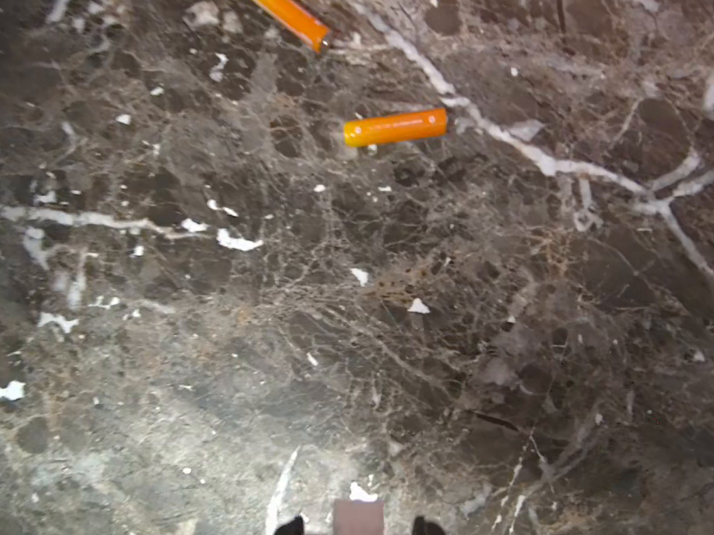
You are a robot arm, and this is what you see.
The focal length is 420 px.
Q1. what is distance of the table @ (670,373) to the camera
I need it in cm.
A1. 16.7 cm

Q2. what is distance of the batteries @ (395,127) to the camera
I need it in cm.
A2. 18.3 cm

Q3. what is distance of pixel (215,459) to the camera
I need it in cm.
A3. 18.1 cm

